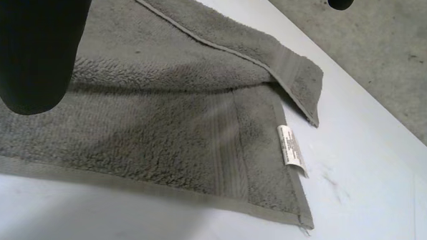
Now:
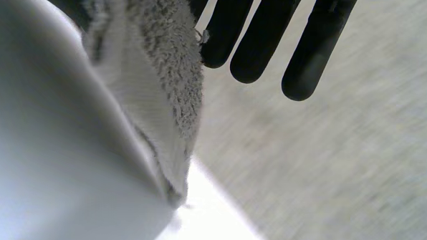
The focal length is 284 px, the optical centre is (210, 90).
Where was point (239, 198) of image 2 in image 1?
[398, 113]
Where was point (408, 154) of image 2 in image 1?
out of view
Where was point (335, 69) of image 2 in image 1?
out of view
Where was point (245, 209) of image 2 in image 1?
[405, 122]
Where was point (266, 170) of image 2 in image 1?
out of view
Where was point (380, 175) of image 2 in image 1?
out of view
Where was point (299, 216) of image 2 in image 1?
out of view
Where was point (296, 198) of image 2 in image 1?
out of view
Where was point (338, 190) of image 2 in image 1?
out of view
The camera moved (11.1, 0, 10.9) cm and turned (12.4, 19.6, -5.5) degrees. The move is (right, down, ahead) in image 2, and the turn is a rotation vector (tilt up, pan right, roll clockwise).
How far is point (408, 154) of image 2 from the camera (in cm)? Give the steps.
Match in image 1: out of view, so can't triangulate
Depth by eye ≈ 46.7 cm
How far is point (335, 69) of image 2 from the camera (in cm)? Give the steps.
Match in image 1: out of view, so can't triangulate
Depth by eye ≈ 49.4 cm
